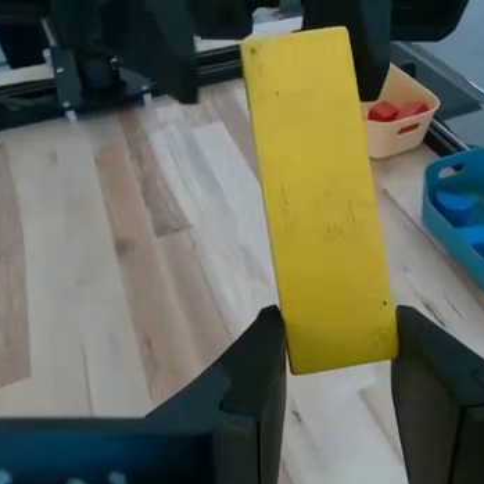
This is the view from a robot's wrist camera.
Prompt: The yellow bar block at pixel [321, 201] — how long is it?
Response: 76 mm

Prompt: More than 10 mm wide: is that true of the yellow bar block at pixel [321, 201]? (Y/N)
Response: Y

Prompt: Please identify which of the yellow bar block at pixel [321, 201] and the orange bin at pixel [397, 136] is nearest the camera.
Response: the yellow bar block

